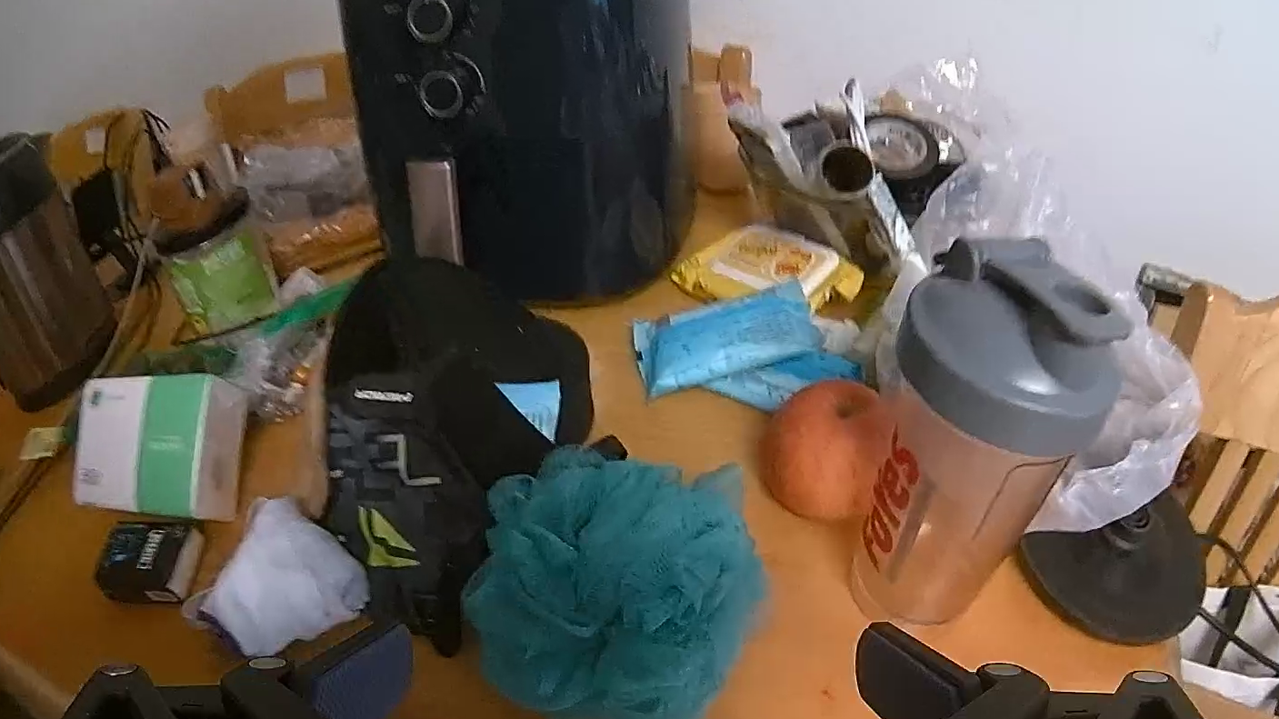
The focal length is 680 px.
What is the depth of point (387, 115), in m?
0.402
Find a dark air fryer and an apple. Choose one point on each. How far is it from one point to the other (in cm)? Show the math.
Dark air fryer: at (522, 79), depth: about 36.9 cm
Apple: at (825, 444), depth: about 33.5 cm
Offset across the image: about 28.1 cm
Depth offset = 36.9 - 33.5 = 3.4 cm
Straight-line distance = sqrt(offset across the image^2 + depth offset^2) = sqrt(28.1^2 + 3.4^2) = 28.3 cm
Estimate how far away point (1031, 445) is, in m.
0.202
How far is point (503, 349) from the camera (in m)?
0.364
